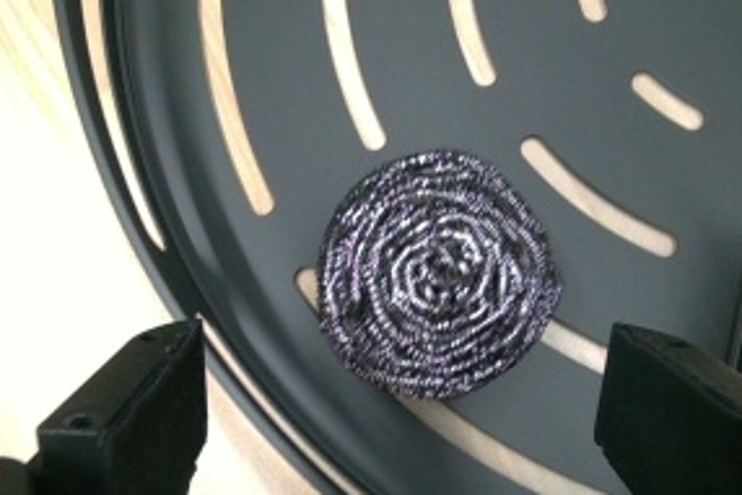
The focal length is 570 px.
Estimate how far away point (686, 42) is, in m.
0.173
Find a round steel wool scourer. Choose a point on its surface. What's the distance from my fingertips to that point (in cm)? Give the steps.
Where the fingertips would meet: at (390, 354), depth ≈ 11.2 cm
Round steel wool scourer: at (439, 288), depth ≈ 13.2 cm
Forward = object depth − fingertip depth = 13.2 − 11.2 = 2.0 cm
Right of the fingertips ≈ 1.3 cm
Down from the fingertips ≈ -1.4 cm
Distance = √(forward² + right² + down²) = √(2.0² + 1.3² + (-1.4)²) = 2.8 cm
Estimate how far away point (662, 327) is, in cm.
16.7
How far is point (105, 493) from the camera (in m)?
0.065
